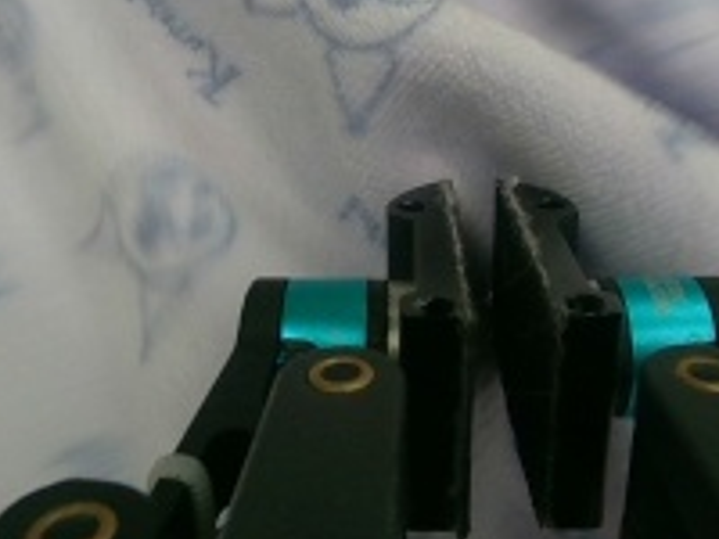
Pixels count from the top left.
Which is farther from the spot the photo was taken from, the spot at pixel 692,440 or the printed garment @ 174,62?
printed garment @ 174,62

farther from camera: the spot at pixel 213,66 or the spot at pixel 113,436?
spot at pixel 213,66

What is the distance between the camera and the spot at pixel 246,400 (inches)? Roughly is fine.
3

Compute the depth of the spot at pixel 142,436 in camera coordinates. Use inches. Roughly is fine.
4

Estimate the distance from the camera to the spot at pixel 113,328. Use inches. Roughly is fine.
4

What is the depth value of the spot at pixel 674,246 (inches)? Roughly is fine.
4

